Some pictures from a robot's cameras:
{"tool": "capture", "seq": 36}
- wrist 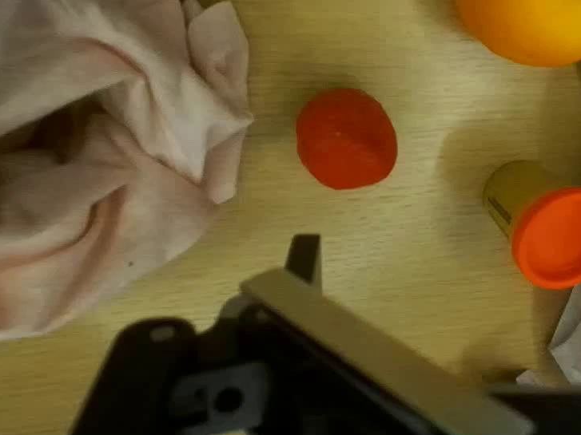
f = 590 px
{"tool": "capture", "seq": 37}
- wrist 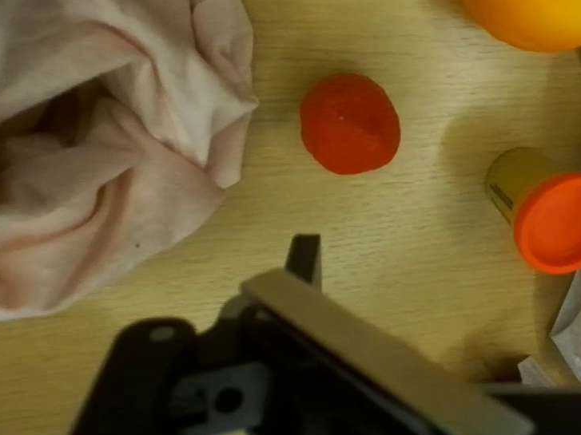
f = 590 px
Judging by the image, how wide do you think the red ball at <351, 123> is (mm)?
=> 43
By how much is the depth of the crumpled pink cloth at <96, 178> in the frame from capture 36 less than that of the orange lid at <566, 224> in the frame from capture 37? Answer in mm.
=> 71
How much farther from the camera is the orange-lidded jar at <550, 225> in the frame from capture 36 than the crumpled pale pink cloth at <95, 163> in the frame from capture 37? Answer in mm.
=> 62
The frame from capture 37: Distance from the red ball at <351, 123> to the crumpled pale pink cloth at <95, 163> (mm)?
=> 96
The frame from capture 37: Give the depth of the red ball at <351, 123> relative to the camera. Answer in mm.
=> 239
